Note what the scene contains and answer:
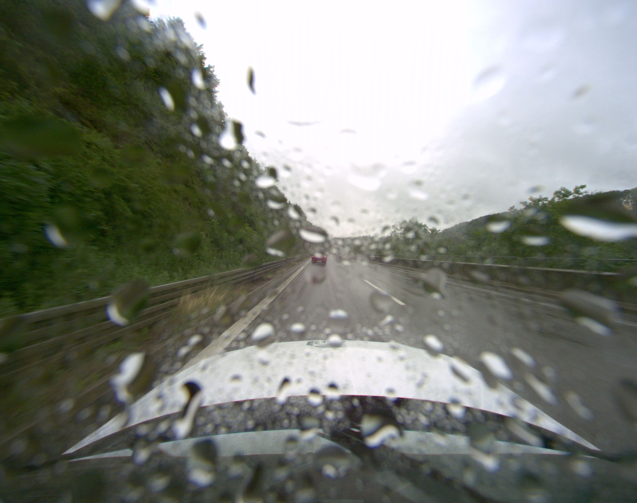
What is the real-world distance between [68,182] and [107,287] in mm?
2463

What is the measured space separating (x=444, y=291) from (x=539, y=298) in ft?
8.67

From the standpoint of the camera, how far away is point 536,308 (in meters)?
6.17

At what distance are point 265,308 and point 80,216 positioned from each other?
445 cm

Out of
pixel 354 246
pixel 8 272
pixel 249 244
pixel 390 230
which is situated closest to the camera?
pixel 8 272

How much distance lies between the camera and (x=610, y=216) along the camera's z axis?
18729 mm

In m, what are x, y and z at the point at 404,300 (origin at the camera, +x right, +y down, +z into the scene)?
(2.48, 1.51, 7.27)

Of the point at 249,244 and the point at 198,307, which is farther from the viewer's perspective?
the point at 249,244

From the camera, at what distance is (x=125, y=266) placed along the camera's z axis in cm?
589

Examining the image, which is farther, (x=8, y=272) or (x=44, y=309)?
(x=44, y=309)

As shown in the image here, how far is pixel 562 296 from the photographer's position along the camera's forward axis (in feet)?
23.5

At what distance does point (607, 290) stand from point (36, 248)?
12.9 metres

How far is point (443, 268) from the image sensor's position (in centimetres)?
1544

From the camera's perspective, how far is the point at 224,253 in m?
13.7

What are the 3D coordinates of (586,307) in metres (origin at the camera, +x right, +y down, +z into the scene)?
(6.79, 1.46, 6.14)

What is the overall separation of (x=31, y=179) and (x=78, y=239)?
3.81 feet

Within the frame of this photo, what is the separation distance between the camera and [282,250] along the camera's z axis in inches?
1225

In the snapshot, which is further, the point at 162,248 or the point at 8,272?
the point at 162,248

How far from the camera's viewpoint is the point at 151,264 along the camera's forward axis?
6829 mm

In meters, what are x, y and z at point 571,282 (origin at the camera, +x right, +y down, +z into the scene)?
(7.84, 1.00, 7.53)

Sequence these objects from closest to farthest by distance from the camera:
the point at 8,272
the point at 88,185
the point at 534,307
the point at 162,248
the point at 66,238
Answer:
the point at 8,272, the point at 66,238, the point at 88,185, the point at 534,307, the point at 162,248

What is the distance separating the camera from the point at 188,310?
4.90 meters

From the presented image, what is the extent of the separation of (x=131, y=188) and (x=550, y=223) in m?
22.4
